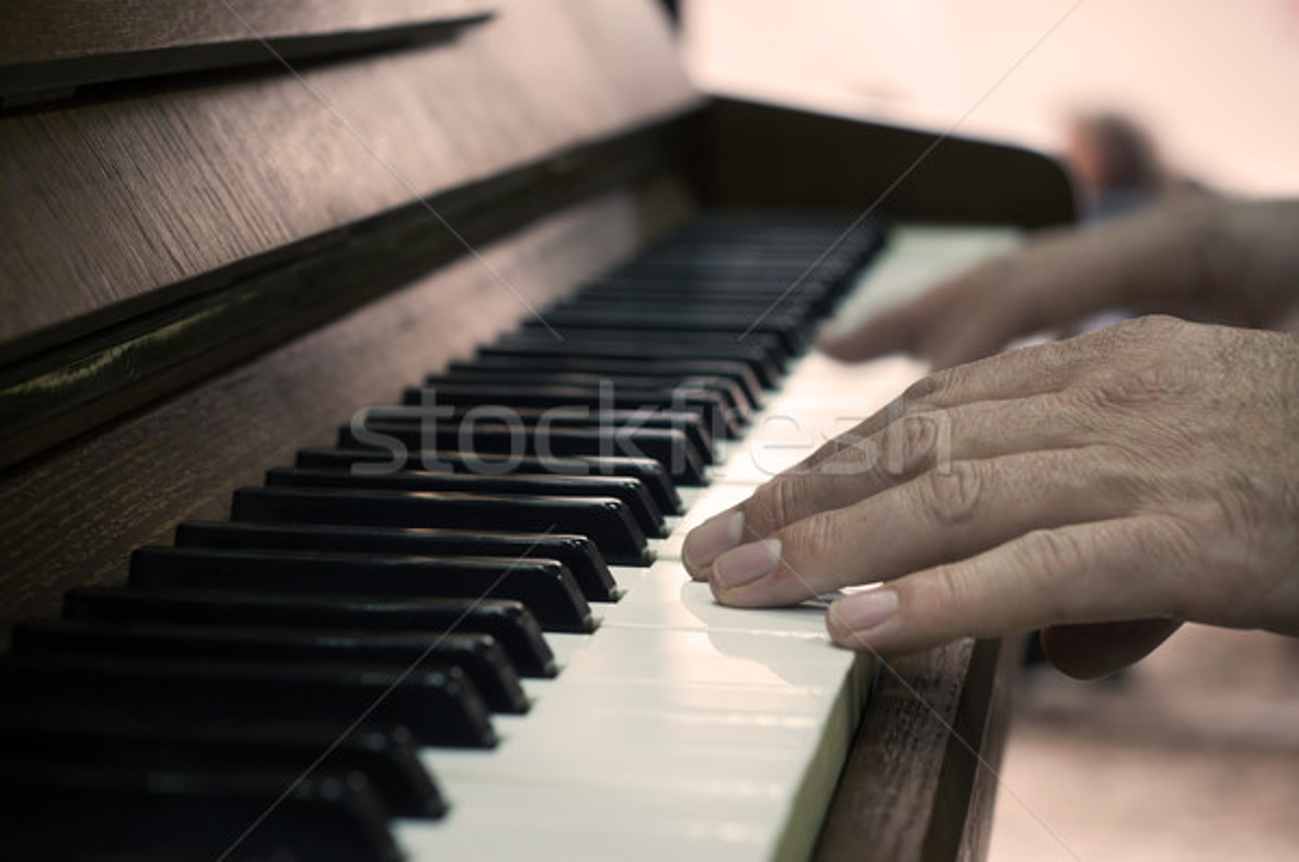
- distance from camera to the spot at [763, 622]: 18 inches.
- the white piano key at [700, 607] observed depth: 18 inches.
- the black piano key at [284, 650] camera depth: 16 inches.
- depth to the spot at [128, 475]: 18 inches.
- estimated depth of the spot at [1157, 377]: 19 inches.
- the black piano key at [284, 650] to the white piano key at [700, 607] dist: 4 inches.
